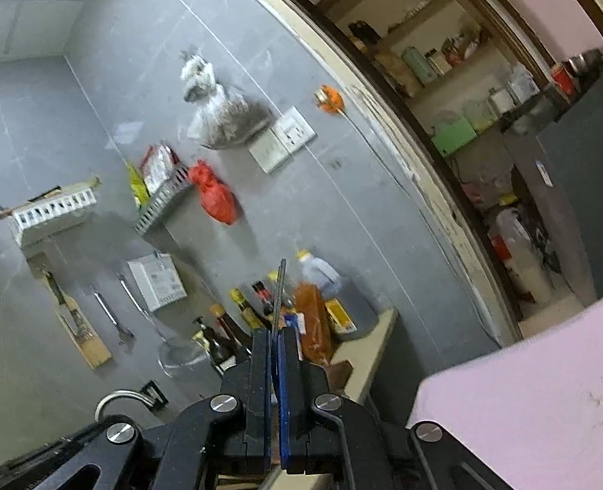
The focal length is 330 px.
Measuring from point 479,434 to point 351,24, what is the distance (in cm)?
210.8

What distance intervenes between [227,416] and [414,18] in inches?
84.29

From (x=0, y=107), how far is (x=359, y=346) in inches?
54.92

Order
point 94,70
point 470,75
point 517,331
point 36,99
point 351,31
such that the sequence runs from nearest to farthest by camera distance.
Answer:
point 517,331
point 36,99
point 94,70
point 470,75
point 351,31

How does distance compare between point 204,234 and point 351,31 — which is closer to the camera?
point 204,234

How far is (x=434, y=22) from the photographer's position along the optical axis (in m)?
1.557

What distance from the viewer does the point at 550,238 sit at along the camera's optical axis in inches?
51.73

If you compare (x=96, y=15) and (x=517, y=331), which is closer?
(x=517, y=331)

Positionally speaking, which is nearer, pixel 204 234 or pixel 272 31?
pixel 272 31

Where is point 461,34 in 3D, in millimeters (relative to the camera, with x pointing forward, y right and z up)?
(1490, 983, 1237)

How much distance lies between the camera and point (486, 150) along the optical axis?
5.431ft

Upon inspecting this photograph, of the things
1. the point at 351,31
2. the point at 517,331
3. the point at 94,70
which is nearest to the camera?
the point at 517,331

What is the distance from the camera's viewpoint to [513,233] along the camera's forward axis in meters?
1.396

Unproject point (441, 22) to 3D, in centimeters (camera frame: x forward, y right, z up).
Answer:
(153.8, 89.2, 134.3)

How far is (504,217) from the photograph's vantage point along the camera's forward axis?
147.0 cm

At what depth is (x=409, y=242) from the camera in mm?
751

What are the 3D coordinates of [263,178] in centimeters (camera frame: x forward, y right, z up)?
(84.9, -9.7, 17.4)

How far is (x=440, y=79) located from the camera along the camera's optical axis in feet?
5.442

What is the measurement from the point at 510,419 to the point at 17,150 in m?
1.342

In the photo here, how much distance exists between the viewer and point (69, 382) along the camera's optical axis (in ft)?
2.010

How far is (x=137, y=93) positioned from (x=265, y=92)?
0.505 m

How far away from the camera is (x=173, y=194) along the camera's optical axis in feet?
2.828

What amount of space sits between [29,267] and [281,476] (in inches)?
31.28
